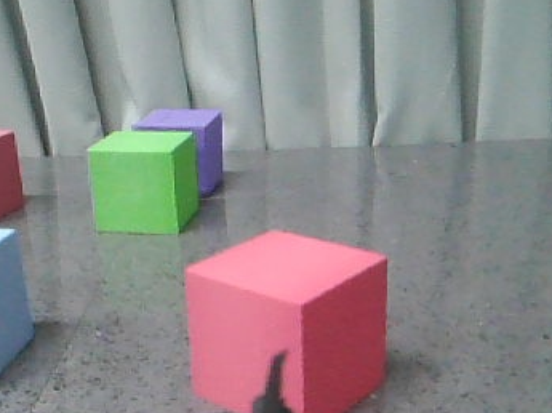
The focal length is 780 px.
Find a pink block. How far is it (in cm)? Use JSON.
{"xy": [298, 295], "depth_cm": 29.3}
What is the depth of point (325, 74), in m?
0.740
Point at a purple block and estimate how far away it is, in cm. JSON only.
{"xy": [202, 122], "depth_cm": 61.4}
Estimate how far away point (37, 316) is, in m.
0.434
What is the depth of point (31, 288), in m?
0.471
